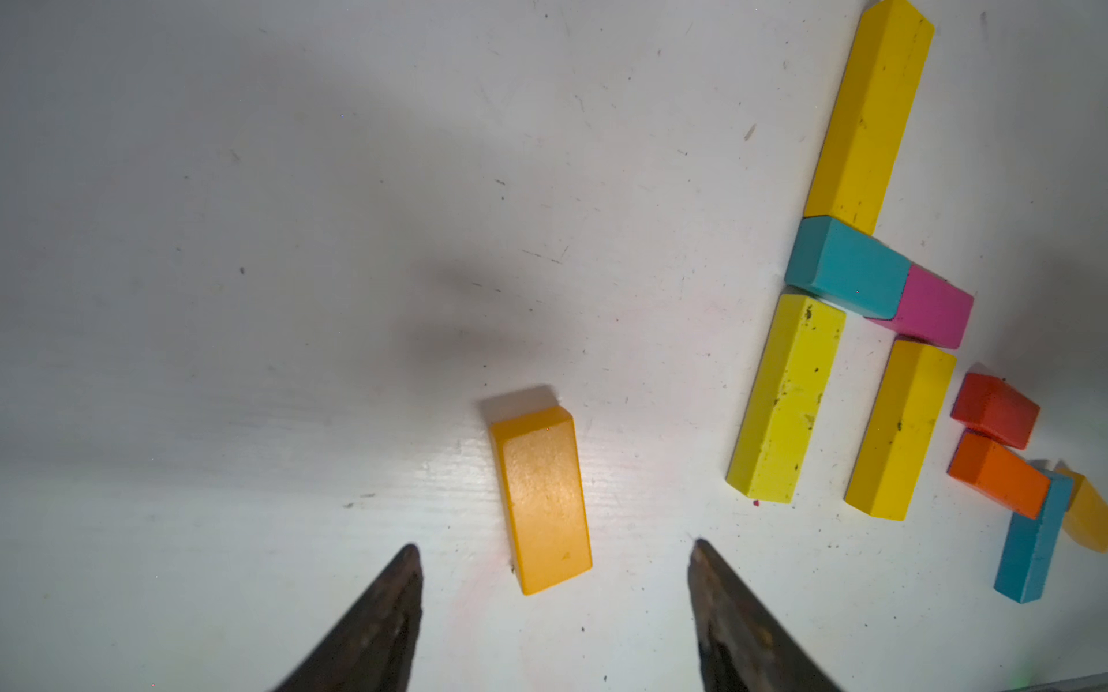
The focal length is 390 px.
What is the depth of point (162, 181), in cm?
10.6
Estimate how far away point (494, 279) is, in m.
0.14
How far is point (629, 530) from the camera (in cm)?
17.3
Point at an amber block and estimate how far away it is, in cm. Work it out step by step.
Position in the image: (543, 497)
Edge pixels: (529, 414), (562, 581)
Size in the image = √((562 - 529)² + (581 - 414)²) = 170 px
Actual size ≈ 6.2 cm
Distance from the camera = focal length · actual size / size in the image = 390 · 6.2 / 170 = 14.2 cm
